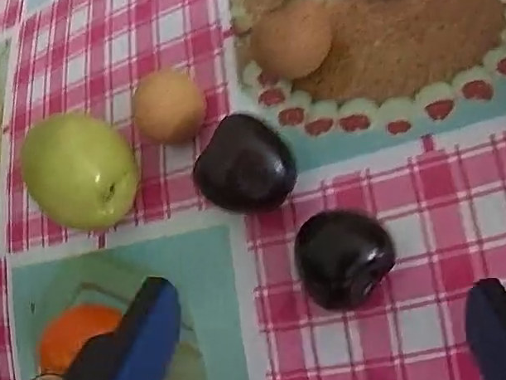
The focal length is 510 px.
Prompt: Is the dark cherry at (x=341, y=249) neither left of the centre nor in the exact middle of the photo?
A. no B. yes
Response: B.

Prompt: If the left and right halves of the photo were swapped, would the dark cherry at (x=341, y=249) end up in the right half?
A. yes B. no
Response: B.

